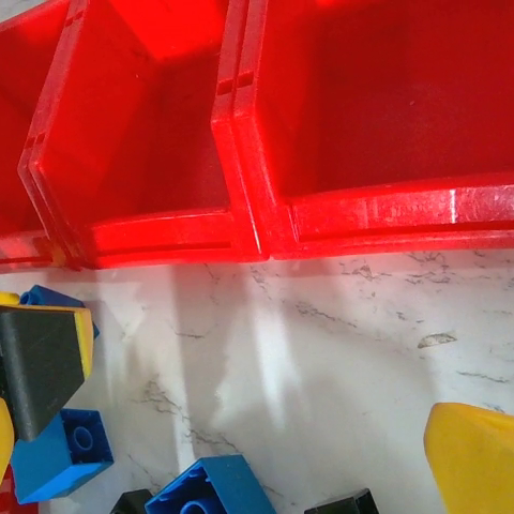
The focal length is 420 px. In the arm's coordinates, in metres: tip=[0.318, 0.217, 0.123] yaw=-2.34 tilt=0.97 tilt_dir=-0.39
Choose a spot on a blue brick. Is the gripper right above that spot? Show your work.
Blue brick: at (53, 465)
Spot straight below the gripper: (339, 440)
Offset right in the picture ≈ -0.135 m
Offset up in the picture ≈ -0.012 m
Picture right, in the arm's axes = (cos(yaw), sin(yaw)) = (cos(-2.34), sin(-2.34)) = (-0.696, -0.718)
Picture up, in the arm's axes = (-sin(yaw), cos(yaw)) = (0.718, -0.696)
Move = offset right × picture right + offset up × picture up = -0.135 × (-0.696, -0.718) + (-0.012) × (0.718, -0.696) = (0.085, 0.105) m
Target = tip + move = (0.318, 0.217) + (0.085, 0.105) = (0.403, 0.322) m
Length of the move = √(0.085² + 0.105²) = 0.135 m
Lined up (within 0.02 m)? 0.135 ≥ 0.02, so no
